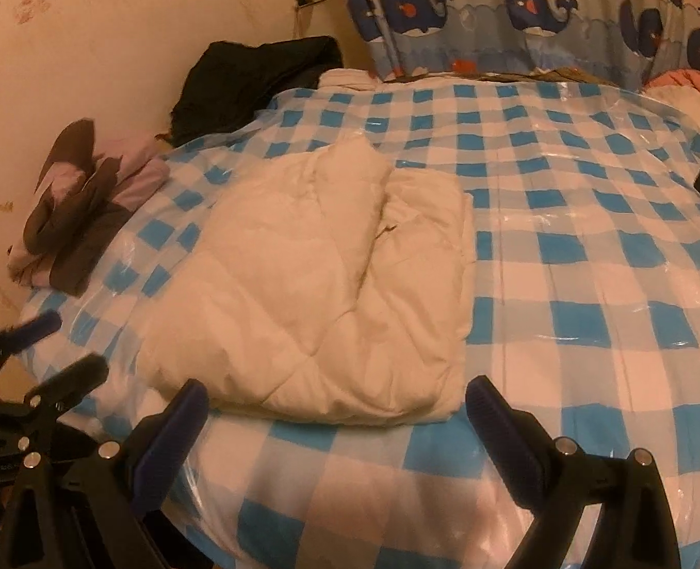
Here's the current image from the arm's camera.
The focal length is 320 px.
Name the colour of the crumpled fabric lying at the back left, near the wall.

Black

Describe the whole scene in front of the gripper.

A folded, cream-coloured quilted item lies on a surface covered with a shiny blue-and-white checked sheet. Crumpled dark and pinkish fabrics sit along the left side, and a curtain with a whale print hangs at the back. Dark gripper fingers are visible along the bottom of the view.

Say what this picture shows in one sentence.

It shows a puffy, cream quilted item folded up on a blue-and-white checked covering, with gripper fingers in the foreground.

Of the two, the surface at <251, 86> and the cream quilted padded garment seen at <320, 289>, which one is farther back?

the surface at <251, 86>

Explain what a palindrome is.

A palindrome is a word or phrase that reads the same forwards and backwards, such as "level".

